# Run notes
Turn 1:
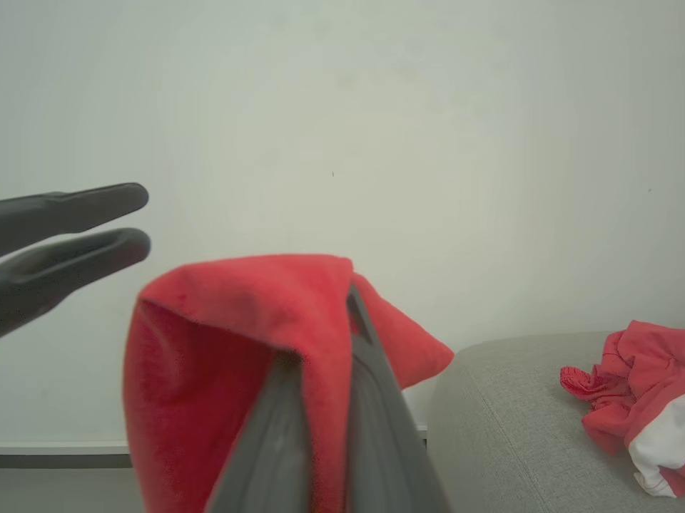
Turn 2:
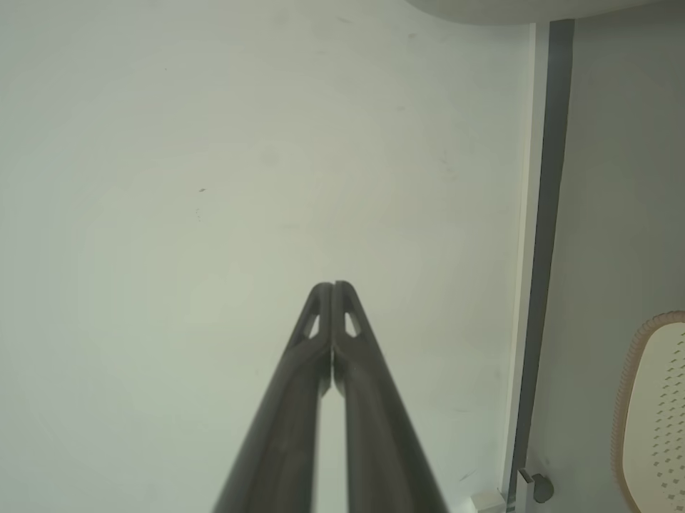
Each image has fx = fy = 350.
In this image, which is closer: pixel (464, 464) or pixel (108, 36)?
Pixel (108, 36).
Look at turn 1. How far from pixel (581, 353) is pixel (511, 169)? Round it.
12in.
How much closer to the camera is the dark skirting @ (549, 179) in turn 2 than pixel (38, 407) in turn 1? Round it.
4in.
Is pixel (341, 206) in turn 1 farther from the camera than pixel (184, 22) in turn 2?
Yes.
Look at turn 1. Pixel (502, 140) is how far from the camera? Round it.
22in.
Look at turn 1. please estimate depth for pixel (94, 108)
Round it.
21in.
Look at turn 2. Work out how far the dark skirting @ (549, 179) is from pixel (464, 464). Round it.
25in.
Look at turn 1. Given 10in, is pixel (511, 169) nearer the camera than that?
No.
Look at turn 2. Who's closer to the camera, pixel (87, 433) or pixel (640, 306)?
Pixel (640, 306).
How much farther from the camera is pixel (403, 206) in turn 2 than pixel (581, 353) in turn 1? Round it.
6in.
